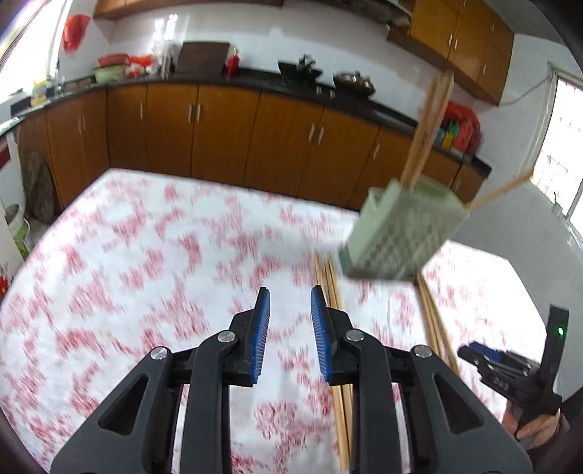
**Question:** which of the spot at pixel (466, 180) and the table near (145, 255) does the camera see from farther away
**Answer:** the spot at pixel (466, 180)

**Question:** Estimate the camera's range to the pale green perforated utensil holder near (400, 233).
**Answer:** approximately 23 centimetres

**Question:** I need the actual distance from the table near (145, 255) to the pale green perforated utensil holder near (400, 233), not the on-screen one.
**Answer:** approximately 29 centimetres

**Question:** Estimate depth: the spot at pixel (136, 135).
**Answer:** approximately 113 centimetres

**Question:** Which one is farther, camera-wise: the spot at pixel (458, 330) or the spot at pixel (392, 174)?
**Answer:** the spot at pixel (392, 174)

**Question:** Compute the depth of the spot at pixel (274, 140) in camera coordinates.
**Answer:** approximately 125 centimetres

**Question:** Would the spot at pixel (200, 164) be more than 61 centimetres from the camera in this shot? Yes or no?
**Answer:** yes

